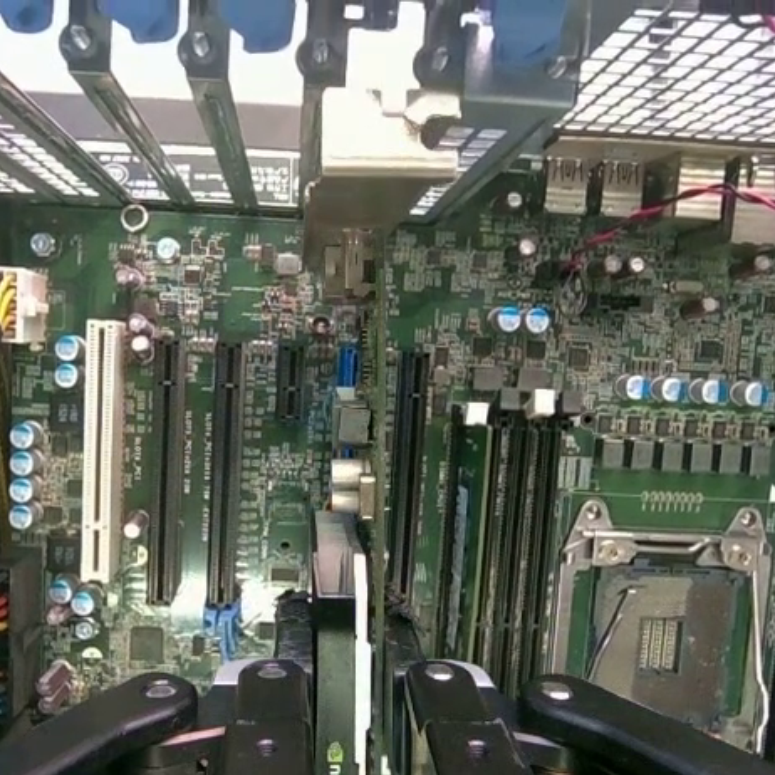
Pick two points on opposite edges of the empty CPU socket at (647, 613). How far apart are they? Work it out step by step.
Real size ≈ 6.9 cm
Opposite edges: (559, 608), (747, 619)
Apparent size = √((747 − 559)² + (619 − 608)²) = 188 px
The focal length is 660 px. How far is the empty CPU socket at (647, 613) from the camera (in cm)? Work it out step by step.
Distance from the camera = focal length × real size ÷ apparent size = 660 × 6.9 ÷ 188 = 24.2 cm
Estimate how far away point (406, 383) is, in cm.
21.8
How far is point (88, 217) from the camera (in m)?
0.22
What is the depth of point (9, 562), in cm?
21.1
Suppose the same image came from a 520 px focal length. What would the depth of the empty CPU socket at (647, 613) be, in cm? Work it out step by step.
Distance from the camera = focal length × real size ÷ apparent size = 520 × 6.9 ÷ 188 = 19.1 cm
